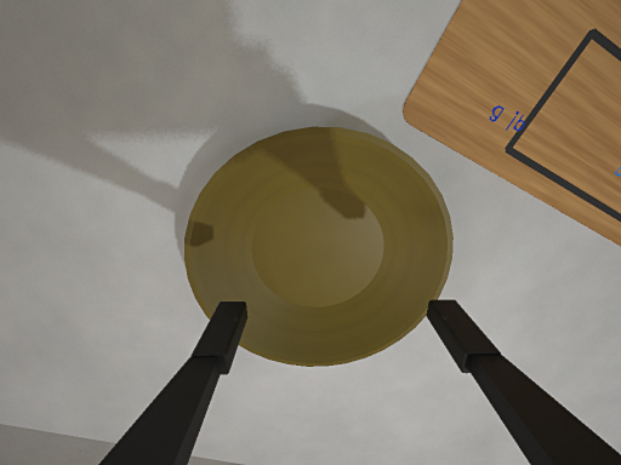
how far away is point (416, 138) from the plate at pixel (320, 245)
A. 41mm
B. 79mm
B. 79mm
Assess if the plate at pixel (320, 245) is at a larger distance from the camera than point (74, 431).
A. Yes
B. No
B. No
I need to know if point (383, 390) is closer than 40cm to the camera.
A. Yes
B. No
A. Yes
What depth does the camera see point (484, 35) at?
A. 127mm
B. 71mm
A. 127mm
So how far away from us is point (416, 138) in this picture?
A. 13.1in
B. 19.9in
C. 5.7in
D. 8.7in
C. 5.7in
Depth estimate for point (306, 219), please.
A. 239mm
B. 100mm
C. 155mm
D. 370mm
C. 155mm
